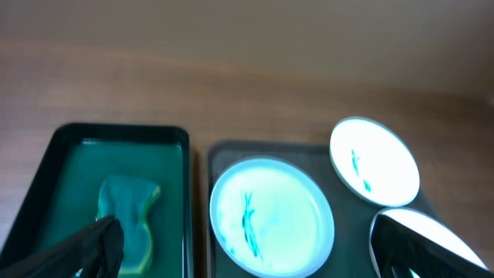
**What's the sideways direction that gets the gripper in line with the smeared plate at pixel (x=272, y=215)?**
Right.

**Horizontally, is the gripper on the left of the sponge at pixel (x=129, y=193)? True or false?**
False.

